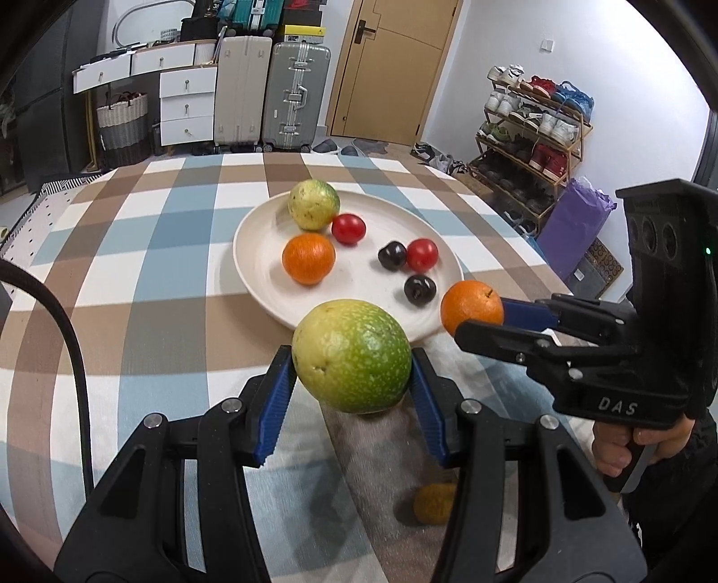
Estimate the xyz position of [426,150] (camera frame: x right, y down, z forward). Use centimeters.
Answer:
(62.7, -109.3, 206.8)

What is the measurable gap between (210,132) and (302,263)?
5.384 ft

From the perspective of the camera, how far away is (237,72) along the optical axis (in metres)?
1.111

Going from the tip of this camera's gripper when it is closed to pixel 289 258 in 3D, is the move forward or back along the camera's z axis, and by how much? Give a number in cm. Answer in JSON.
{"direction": "forward", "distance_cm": 6.5}

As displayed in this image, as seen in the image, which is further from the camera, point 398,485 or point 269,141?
point 269,141

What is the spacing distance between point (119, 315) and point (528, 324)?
11.64 inches

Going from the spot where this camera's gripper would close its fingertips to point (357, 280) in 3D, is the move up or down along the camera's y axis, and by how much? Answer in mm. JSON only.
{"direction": "up", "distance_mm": 35}

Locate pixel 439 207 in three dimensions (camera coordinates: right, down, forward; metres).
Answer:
(0.132, -0.109, 0.388)

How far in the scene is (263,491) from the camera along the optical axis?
10.7 cm

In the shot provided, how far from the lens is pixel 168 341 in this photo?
0.507ft

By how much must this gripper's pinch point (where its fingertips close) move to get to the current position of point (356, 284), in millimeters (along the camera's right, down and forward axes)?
(5, -32, 97)

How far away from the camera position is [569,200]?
1001 mm

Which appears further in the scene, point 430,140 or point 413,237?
point 430,140

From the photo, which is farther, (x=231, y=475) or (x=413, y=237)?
(x=413, y=237)

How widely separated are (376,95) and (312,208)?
7.336ft

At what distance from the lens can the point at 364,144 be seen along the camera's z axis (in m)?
2.059

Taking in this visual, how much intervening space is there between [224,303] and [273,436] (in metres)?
0.136

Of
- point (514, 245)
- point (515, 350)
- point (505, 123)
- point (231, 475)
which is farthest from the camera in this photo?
point (505, 123)

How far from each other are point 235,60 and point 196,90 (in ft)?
0.900

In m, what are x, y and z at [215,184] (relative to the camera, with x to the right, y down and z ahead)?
(-0.174, -0.123, 0.309)

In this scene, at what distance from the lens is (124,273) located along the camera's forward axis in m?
0.180

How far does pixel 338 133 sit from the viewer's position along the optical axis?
2088 millimetres

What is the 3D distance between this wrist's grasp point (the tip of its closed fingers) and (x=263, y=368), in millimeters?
66

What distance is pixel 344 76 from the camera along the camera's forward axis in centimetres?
171.9

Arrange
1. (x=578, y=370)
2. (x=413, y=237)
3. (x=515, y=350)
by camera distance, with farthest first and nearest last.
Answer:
(x=413, y=237)
(x=515, y=350)
(x=578, y=370)

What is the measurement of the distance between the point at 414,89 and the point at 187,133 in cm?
184.3

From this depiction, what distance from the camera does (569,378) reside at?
0.271 ft
